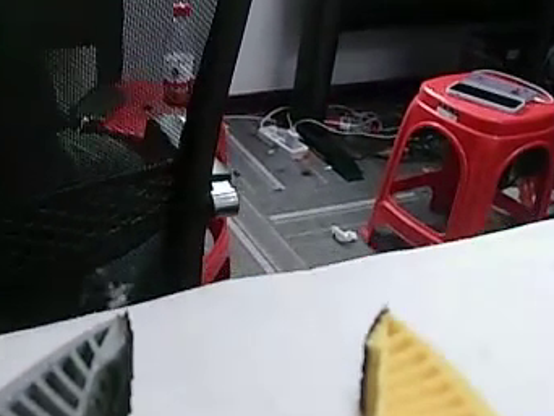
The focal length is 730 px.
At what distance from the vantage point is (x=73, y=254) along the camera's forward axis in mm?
682

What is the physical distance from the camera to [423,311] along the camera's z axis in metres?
0.485

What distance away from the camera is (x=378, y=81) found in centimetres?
225.8

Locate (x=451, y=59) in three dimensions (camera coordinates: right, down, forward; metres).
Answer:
(0.538, -0.466, 2.345)

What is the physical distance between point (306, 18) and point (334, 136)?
344 mm

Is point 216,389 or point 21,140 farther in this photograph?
point 21,140

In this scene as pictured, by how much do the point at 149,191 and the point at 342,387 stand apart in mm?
344

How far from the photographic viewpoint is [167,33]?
0.615 m

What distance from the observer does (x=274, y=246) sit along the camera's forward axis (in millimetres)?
1670

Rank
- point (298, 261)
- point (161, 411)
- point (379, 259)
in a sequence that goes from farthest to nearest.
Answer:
point (298, 261), point (379, 259), point (161, 411)

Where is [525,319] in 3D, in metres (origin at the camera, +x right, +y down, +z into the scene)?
(0.158, 0.071, 0.496)

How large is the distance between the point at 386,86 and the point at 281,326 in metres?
1.924

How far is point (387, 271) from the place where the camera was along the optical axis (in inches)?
20.25

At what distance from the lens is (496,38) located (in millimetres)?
2105

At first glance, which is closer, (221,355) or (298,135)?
(221,355)

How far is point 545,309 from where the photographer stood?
50.7 centimetres

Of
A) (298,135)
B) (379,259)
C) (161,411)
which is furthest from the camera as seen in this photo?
(298,135)

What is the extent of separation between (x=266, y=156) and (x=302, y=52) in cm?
33.9

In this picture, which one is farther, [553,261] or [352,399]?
[553,261]

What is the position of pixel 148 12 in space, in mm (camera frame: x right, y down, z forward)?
(-106, -163, 594)

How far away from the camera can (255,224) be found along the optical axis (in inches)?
68.12

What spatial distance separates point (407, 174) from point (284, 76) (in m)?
0.578

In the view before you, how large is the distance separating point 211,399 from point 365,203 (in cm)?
151.2
